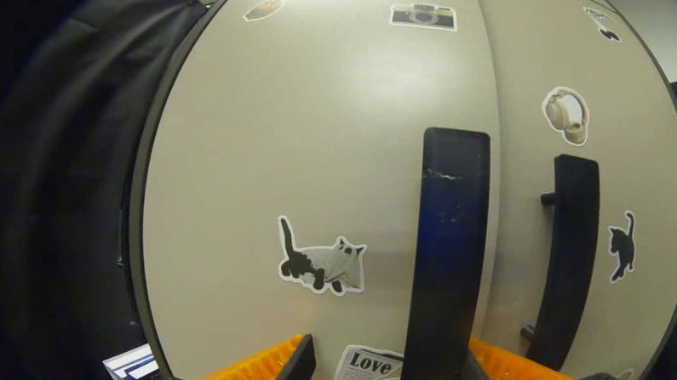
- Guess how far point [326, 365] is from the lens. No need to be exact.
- Around 6 inches
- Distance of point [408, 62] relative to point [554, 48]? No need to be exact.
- Around 6 inches
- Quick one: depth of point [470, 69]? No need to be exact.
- Around 6 inches
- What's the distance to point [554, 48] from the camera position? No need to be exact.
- Around 6 inches
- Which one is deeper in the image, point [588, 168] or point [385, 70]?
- Point [385, 70]
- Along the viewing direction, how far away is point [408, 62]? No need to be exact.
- Around 7 inches
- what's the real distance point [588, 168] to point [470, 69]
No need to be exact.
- Around 4 inches
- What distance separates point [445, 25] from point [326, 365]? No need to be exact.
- Around 12 inches
